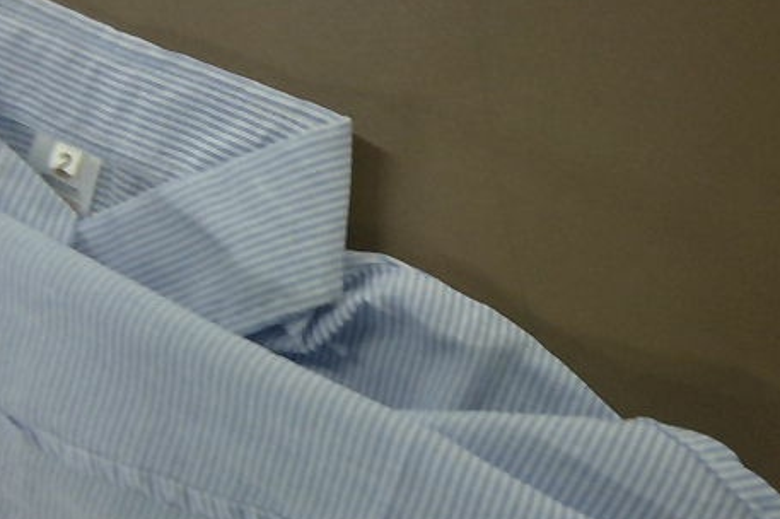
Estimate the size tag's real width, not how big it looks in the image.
About 1.4 cm
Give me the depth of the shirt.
About 20.1 cm
